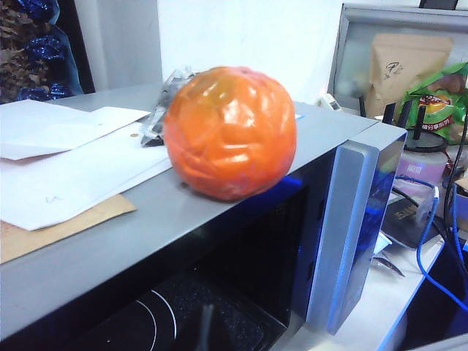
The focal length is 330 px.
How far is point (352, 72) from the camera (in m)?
1.12
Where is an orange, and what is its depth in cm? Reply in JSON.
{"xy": [230, 131], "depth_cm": 16.3}
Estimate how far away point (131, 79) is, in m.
0.64
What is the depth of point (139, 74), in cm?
61.6
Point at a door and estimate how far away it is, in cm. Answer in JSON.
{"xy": [351, 234], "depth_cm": 33.7}
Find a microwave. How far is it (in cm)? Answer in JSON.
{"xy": [183, 220], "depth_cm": 18.5}
